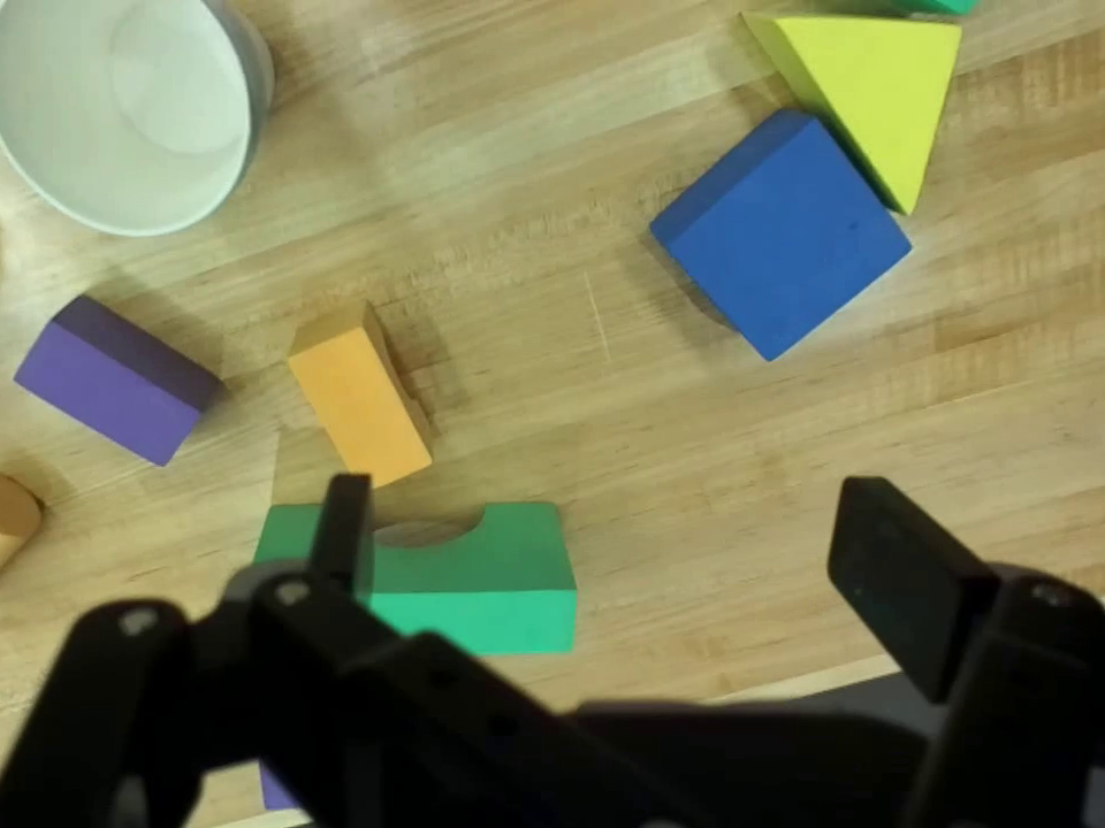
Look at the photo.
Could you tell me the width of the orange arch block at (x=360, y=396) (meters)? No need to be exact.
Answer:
Somewhere near 0.04 m.
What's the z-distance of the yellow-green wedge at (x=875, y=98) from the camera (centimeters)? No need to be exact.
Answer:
About 32 cm from the camera.
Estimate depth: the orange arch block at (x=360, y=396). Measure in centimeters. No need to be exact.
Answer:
Looks like 38 cm.
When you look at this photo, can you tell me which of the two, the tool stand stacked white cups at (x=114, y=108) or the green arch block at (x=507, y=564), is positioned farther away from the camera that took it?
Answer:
The farther one is the green arch block.
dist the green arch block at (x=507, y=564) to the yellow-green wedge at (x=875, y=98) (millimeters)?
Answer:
It's about 247 mm.
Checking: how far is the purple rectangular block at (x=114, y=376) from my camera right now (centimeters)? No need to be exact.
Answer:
The camera is 37 cm from the purple rectangular block at (x=114, y=376).
